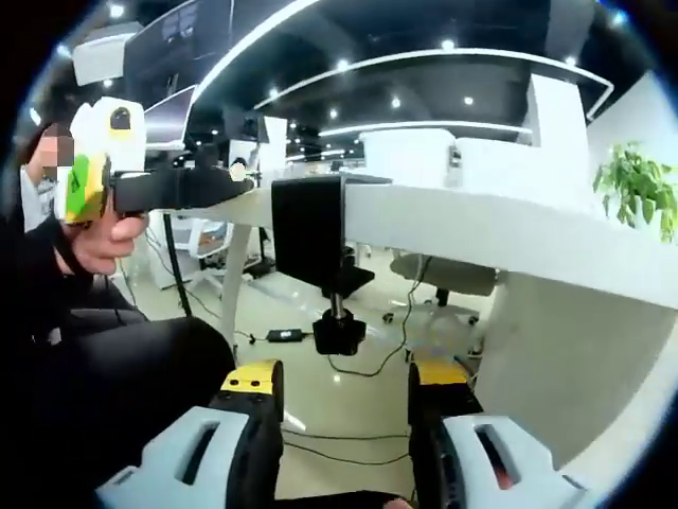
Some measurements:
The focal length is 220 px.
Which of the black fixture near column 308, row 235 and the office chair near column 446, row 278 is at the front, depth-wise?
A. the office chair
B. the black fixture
B.
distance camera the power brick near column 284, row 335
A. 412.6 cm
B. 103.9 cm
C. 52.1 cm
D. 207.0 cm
B.
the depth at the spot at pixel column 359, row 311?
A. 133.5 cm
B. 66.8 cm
A.
